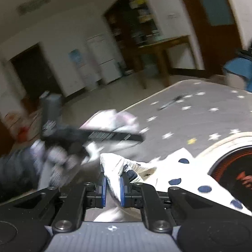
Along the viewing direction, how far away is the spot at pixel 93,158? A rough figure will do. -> ~0.5 m
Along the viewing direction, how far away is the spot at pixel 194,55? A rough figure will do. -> ~2.5 m
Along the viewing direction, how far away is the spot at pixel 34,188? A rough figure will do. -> ~0.3 m
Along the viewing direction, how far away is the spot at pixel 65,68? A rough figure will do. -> ~4.3 m
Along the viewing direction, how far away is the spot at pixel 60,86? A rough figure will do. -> ~4.4 m
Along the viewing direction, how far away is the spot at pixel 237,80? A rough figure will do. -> ~1.1 m
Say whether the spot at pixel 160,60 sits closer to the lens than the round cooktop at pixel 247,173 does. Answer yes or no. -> no
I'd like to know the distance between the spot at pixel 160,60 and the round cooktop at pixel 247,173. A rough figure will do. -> ~2.2 m
